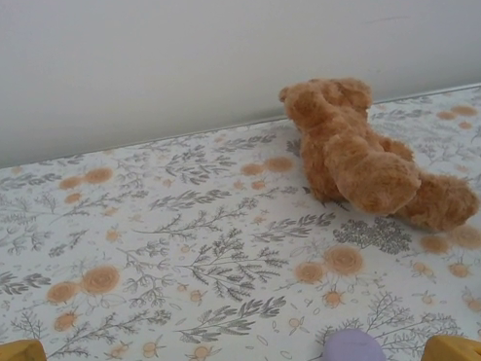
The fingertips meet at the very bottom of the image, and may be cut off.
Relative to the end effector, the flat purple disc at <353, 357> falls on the right.
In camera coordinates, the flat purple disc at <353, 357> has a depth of 31 cm.
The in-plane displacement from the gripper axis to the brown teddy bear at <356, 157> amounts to 13 cm to the right and 4 cm down.
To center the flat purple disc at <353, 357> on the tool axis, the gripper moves 10 cm to the right and 17 cm down.
